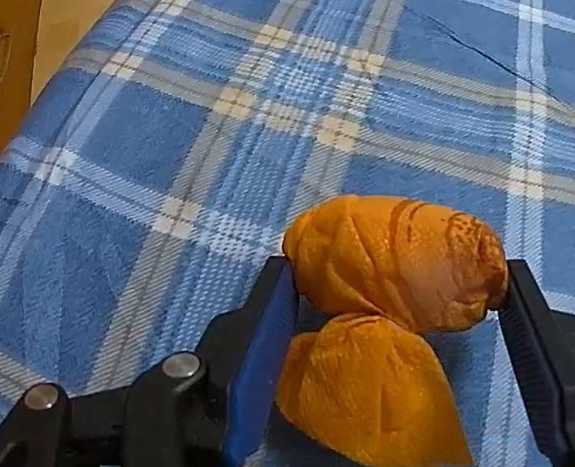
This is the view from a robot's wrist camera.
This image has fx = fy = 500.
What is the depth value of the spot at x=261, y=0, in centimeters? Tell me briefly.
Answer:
In this image, the depth of the spot at x=261, y=0 is roughly 19.9 cm.
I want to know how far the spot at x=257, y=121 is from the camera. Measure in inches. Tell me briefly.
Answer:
The spot at x=257, y=121 sits 6.6 in from the camera.
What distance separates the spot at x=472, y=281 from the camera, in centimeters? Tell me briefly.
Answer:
In this image, the depth of the spot at x=472, y=281 is roughly 10.6 cm.
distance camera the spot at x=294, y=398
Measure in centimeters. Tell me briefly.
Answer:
From the lens, the spot at x=294, y=398 is about 11.4 cm away.
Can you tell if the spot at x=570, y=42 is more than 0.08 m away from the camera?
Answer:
Yep.
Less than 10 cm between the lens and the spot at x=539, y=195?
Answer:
Nope.
